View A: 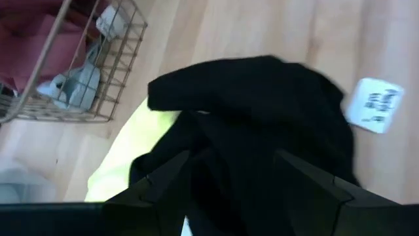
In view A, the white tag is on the right.
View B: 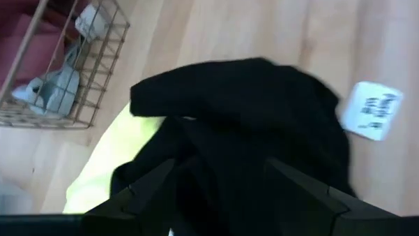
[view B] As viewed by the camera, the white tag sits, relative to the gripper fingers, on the right.
